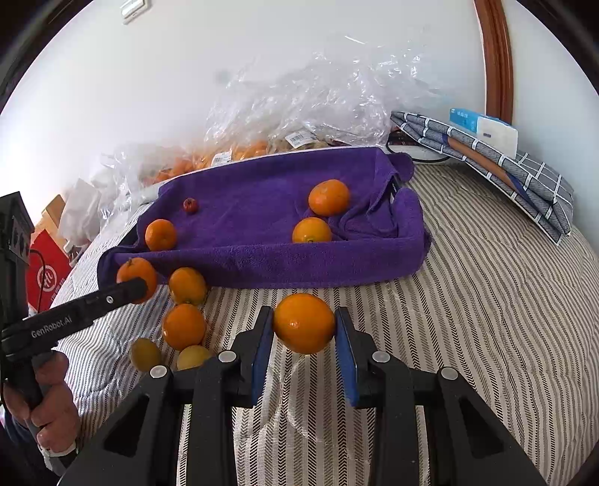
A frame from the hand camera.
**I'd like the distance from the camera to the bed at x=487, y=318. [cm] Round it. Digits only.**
12

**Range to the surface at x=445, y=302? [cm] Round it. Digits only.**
14

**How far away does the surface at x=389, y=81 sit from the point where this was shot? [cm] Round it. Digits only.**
23

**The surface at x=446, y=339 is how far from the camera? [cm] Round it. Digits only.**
12

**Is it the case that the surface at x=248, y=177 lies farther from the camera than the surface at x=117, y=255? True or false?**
True.

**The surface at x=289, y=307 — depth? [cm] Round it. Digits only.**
11

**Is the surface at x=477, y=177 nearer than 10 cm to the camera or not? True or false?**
False.

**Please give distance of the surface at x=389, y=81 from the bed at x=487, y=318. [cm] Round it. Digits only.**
30

